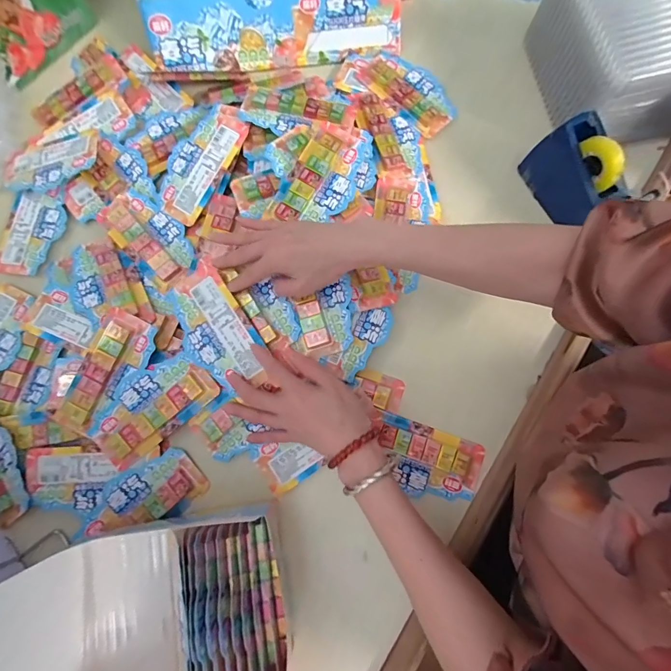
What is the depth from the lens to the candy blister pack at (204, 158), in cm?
47.4
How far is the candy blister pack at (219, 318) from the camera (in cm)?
41.1
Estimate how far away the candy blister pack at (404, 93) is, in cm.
50.7
